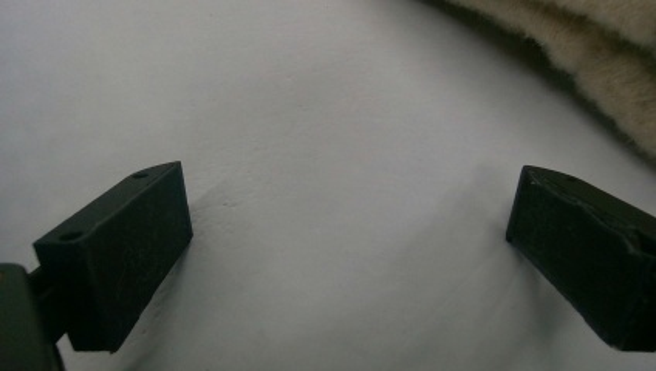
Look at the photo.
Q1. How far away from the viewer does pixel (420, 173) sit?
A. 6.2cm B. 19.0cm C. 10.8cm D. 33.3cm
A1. C

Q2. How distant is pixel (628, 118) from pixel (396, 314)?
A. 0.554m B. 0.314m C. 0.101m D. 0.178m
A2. C

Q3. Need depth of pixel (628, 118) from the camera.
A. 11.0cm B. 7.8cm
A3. A

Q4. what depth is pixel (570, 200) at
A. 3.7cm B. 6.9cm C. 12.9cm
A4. B

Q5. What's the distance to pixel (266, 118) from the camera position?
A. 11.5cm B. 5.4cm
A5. A

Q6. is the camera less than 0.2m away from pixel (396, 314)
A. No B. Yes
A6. B

